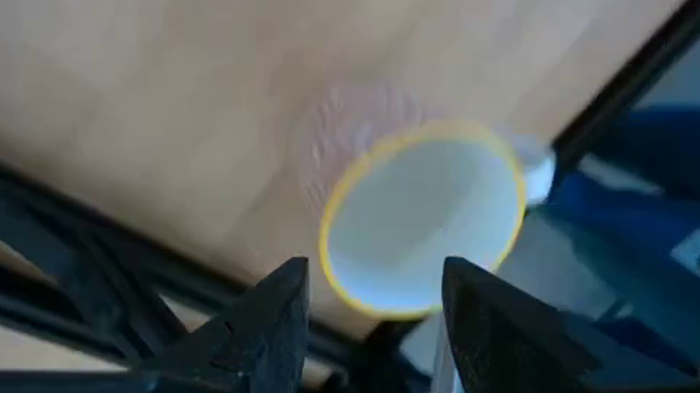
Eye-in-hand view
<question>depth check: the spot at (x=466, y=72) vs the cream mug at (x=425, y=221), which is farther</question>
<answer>the spot at (x=466, y=72)</answer>
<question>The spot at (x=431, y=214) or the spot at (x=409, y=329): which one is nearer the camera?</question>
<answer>the spot at (x=431, y=214)</answer>
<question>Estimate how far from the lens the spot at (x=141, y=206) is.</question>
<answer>26 centimeters</answer>
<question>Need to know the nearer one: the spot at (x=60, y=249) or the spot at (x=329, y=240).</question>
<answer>the spot at (x=329, y=240)</answer>
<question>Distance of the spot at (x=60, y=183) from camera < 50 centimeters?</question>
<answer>yes</answer>
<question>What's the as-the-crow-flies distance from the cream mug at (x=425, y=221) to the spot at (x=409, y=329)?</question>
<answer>19 centimeters</answer>
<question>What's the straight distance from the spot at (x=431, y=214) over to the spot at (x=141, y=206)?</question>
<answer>16 centimeters</answer>
